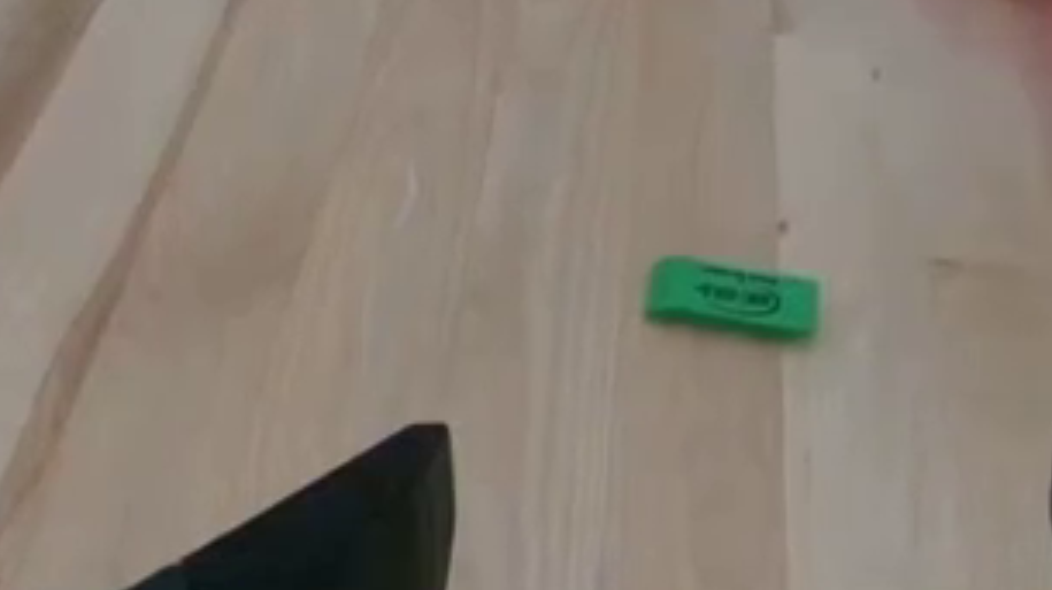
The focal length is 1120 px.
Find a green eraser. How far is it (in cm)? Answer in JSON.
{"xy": [701, 291], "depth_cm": 32.3}
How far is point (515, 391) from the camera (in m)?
0.303
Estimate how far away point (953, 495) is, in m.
0.297
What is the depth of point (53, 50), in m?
0.365
